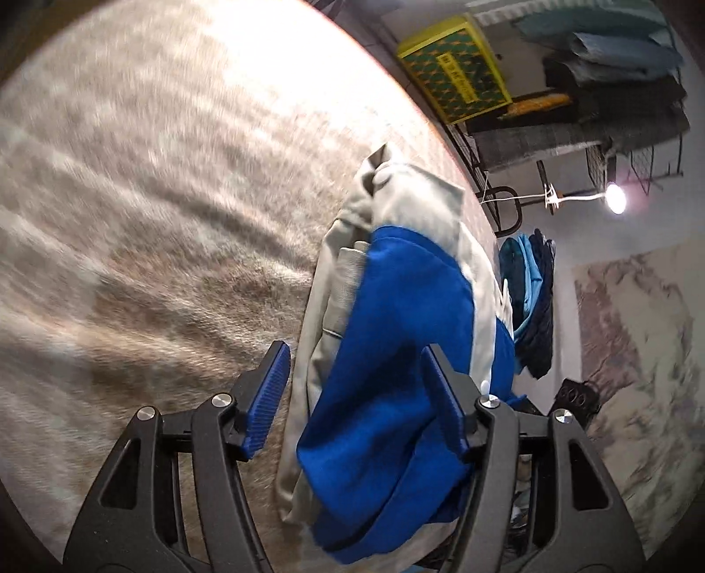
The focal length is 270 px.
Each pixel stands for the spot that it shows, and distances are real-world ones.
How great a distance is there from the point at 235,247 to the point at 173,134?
0.081 m

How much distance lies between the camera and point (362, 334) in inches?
5.15

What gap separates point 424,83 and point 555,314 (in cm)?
131.1

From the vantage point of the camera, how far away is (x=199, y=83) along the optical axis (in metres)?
0.126

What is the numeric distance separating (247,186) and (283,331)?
88mm

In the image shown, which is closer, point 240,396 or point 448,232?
point 240,396

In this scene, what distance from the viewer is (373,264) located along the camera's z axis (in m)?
0.139

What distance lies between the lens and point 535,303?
0.512m

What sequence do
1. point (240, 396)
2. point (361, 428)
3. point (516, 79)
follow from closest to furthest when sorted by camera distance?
point (240, 396) < point (361, 428) < point (516, 79)

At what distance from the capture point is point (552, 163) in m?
1.151

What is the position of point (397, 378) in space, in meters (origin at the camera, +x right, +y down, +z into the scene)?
(0.023, 0.053, 0.139)

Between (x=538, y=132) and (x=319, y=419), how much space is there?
1.006 meters

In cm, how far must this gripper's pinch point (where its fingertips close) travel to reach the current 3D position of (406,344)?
3.0

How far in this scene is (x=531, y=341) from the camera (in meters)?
0.506

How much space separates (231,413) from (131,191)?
11.8 cm

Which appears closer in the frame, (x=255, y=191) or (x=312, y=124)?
(x=255, y=191)

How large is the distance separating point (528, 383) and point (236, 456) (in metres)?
1.498

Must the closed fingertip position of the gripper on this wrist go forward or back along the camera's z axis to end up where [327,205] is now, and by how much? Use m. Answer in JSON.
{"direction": "forward", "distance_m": 0.060}

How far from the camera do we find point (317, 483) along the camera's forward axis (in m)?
0.103

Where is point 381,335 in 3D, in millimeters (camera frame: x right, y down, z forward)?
(14, 28, 134)

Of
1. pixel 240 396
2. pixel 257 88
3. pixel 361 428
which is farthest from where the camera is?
pixel 257 88

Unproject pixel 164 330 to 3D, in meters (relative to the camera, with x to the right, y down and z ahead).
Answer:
(-0.088, 0.023, 0.102)

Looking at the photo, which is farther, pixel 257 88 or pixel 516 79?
pixel 516 79

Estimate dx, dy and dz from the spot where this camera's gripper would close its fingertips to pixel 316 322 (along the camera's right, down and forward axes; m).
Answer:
(-0.022, -0.010, 0.026)

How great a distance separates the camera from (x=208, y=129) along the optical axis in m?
0.130

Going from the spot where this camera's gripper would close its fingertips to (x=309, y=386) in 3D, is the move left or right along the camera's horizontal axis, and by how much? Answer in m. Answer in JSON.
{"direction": "left", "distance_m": 0.025}

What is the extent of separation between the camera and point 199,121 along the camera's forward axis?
12.6cm
